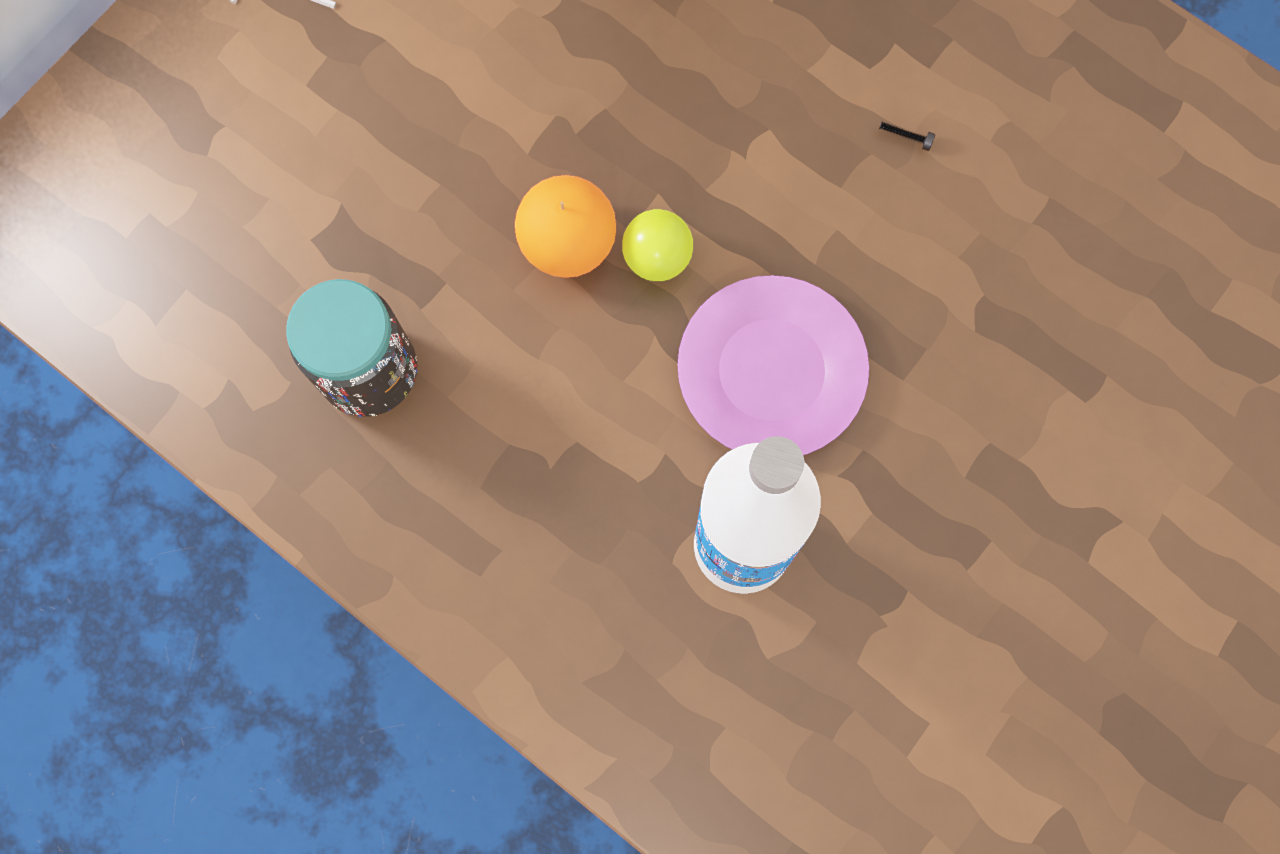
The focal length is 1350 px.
Compare the plate seen at 773,364 with the bottle seen at 755,514: which one is closer to the camera?
Answer:
the bottle
Distance of the ball seen at 657,245 from the lens?
Answer:
1052 mm
For this image, determine the depth of pixel 842,398.
Answer:
1066 mm
Work out how far the jar seen at 351,347 is from the camera's viewpoint.
Answer:
974 mm
How far are the bottle seen at 755,514 and the plate seen at 773,364 from each other?
Answer:
280 mm
